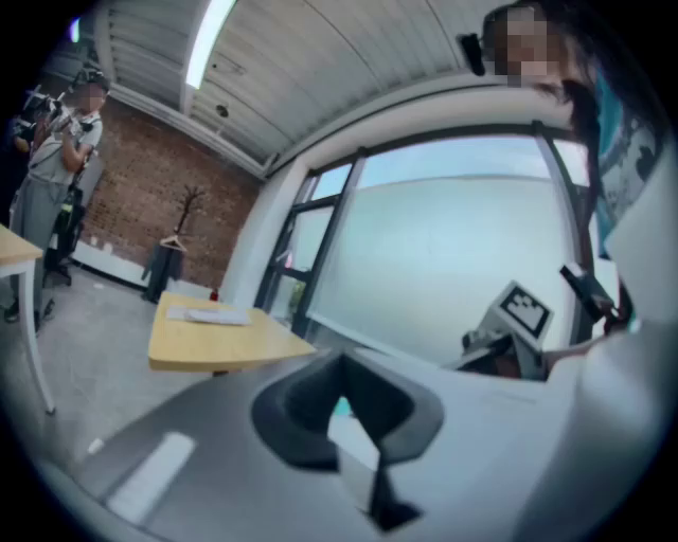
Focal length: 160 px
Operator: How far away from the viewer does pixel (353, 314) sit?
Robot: Roughly 1.18 m.
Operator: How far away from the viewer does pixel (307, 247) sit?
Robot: Roughly 1.82 m.
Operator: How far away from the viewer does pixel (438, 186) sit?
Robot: Roughly 1.02 m.
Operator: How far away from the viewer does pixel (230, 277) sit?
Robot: Roughly 2.14 m.
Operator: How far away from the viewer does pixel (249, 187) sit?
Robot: Roughly 2.56 m.
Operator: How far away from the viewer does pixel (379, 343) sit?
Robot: Roughly 0.99 m.
